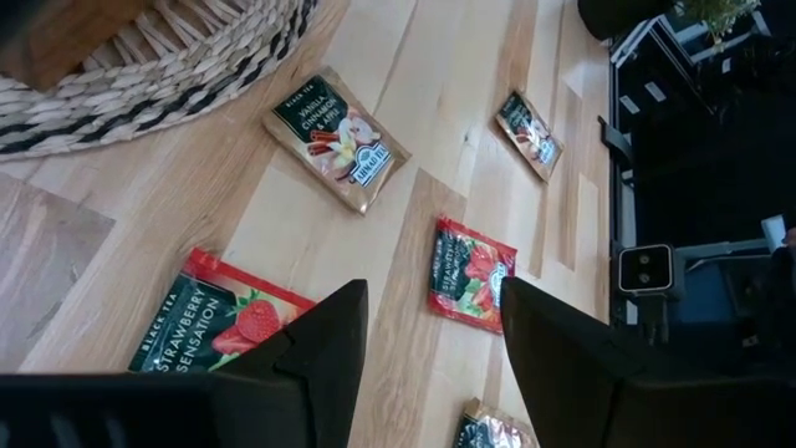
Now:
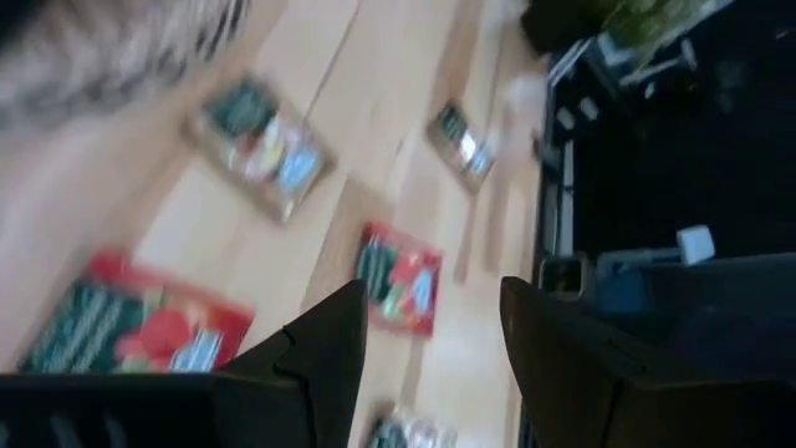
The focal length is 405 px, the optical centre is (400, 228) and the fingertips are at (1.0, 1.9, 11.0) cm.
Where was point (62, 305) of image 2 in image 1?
[165, 302]
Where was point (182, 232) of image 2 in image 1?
[266, 229]
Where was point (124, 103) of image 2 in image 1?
[210, 106]
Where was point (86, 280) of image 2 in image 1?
[184, 278]
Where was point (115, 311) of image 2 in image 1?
[210, 308]
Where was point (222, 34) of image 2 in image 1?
[294, 29]
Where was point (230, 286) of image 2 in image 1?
[312, 283]
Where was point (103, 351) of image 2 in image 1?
[203, 347]
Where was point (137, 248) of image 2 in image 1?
[227, 245]
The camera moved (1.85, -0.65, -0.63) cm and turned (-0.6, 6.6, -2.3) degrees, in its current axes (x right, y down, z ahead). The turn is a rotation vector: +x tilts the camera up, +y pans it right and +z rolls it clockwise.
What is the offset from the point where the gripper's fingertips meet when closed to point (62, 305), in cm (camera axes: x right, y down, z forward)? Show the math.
Same point in image 1: (165, 302)
Lens distortion: small, but the shift is too small to rely on once the turn is undone
Estimated depth: about 16.0 cm
Right of the camera: about -13.6 cm
Down from the camera: about 3.1 cm
From the fingertips = (right, down, depth) - fingertips = (-13.6, 3.1, 16.0) - (1.0, 1.9, 11.0) = (-14.6, 1.2, 5.0) cm
Between the fingers? no
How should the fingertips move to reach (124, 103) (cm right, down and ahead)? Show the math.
Same point in image 1: (210, 106)
Lens distortion: small
Without the rotation = (210, 106) rotated by (0.6, -6.6, 2.3) degrees = (154, 84)
Shift in x = 154 - 124 = 30 px
Pixels from centre = 154 - 400 = -246 px
Depth = (focal length * move right - pixels from centre * move ahead) / shift = (405 * 1.85 - (-246) * (-0.63)) / 30 = (749.25 - 154.98) / 30 = 594.27 / 30 = 19.8 cm
Right of the camera: about -13.7 cm
Down from the camera: about -6.2 cm
From the fingertips = (right, down, depth) - fingertips = (-13.7, -6.2, 19.8) - (1.0, 1.9, 11.0) = (-14.7, -8.1, 8.8) cm
Between the fingers? no
